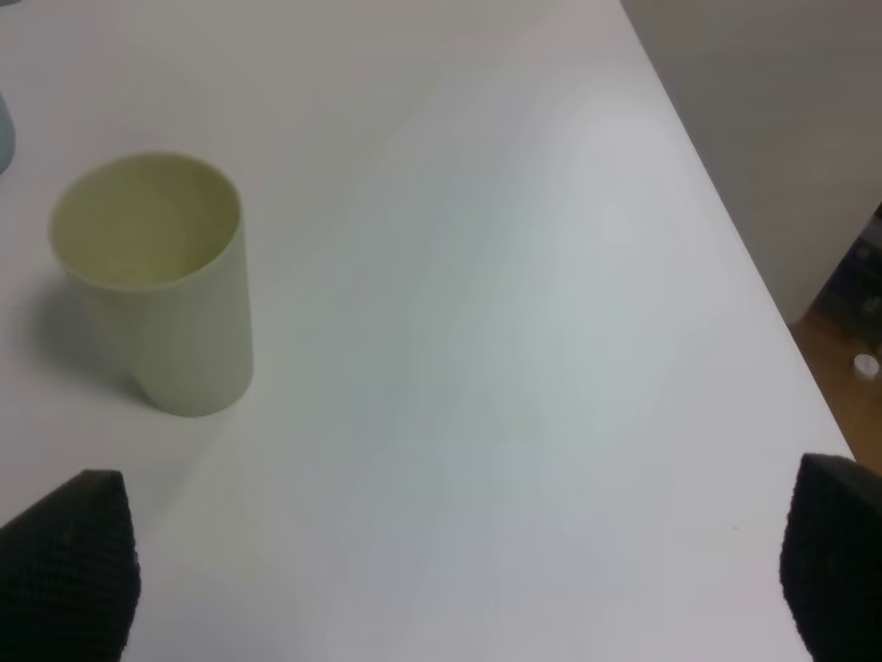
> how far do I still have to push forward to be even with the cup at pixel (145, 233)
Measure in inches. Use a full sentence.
Along the gripper's pointing direction, the cup at pixel (145, 233) lies ahead of the fingertips by 9.7 in.
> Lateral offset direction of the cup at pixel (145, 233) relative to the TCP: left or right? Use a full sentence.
Relative to my fingers, the cup at pixel (145, 233) is on my left.
